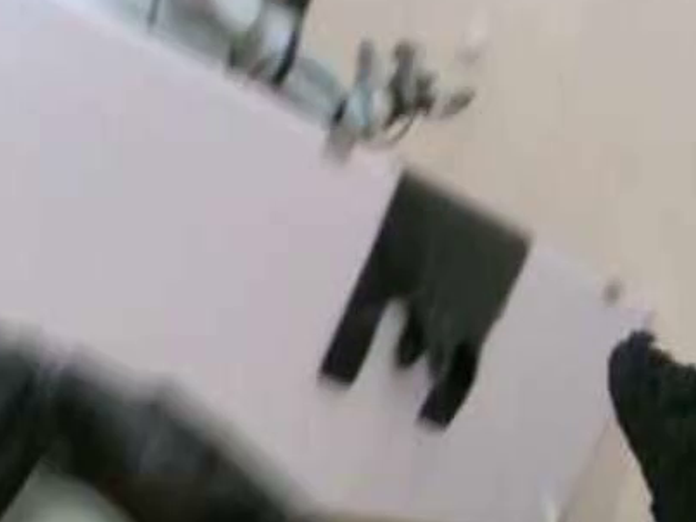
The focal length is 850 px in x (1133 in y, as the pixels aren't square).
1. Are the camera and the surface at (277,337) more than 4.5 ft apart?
No
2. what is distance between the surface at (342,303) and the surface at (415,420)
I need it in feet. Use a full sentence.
From the surface at (342,303) to the surface at (415,420) it is 0.8 ft.
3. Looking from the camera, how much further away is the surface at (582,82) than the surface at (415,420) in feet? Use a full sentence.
From the viewpoint, the surface at (582,82) is farther than the surface at (415,420) by approximately 1.7 ft.
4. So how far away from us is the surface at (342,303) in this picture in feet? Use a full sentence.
From the viewpoint of this photo, the surface at (342,303) is 3.6 ft away.
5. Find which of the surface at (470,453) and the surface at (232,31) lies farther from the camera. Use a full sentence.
Measured from the camera, the farther of the surface at (470,453) and the surface at (232,31) is the surface at (470,453).
